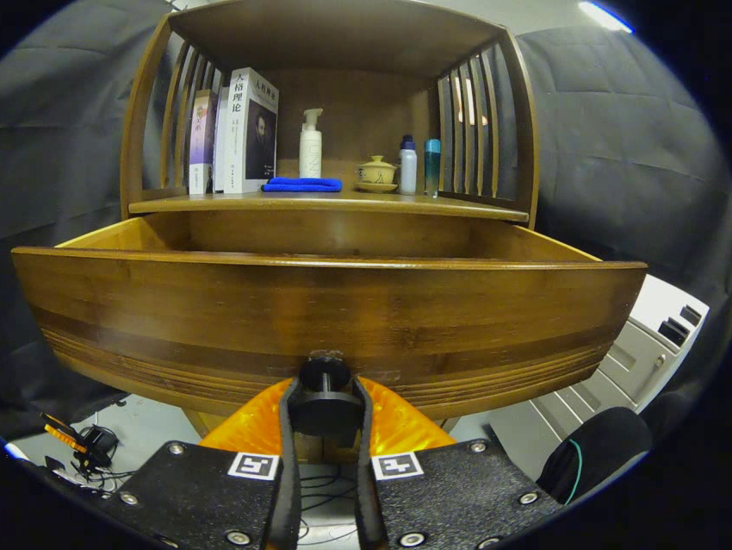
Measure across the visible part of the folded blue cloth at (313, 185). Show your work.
Physical size: about 13.9 cm
Endpoints: (265, 184), (342, 186)
Size in pixels = sqrt((342 - 265)^2 + (186 - 184)^2) = 77 px
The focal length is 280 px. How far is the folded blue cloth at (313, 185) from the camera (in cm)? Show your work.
Depth = focal length * physical size / size in pixels = 280 * 13.9 / 77 = 50.5 cm
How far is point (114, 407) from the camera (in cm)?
71.2
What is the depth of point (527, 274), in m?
0.132
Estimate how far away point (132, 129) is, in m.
0.257
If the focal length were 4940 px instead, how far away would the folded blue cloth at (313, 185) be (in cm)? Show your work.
Depth = focal length * physical size / size in pixels = 4940 * 13.9 / 77 = 891.8 cm
